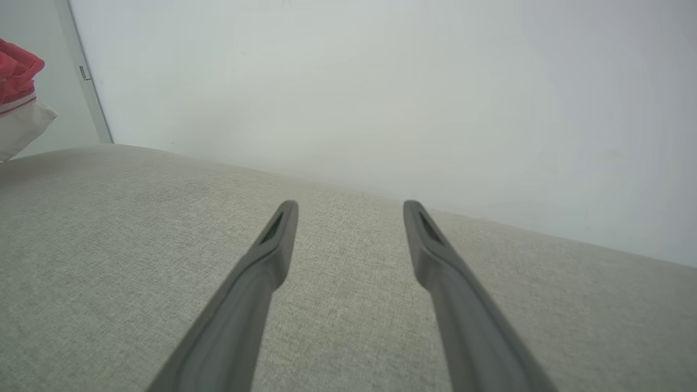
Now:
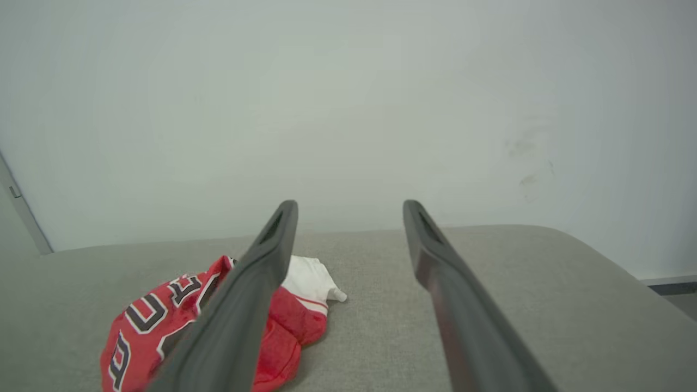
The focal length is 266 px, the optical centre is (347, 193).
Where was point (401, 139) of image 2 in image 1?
[576, 95]
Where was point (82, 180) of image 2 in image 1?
[152, 73]
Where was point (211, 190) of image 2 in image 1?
[282, 114]
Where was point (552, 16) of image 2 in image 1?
out of view
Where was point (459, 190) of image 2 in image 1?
[636, 199]
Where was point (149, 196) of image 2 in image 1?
[215, 106]
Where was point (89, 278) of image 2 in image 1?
[113, 180]
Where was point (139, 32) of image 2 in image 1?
out of view
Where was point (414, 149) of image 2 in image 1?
[591, 117]
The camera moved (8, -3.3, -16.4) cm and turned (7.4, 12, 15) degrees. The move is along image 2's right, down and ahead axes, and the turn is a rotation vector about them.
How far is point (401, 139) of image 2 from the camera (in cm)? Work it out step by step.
Match in image 1: (576, 95)
Lens distortion: too large to triangulate
Depth ≈ 60.5 cm
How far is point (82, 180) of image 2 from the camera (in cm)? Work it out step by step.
Match in image 1: (152, 73)
Lens distortion: too large to triangulate
Depth ≈ 71.3 cm
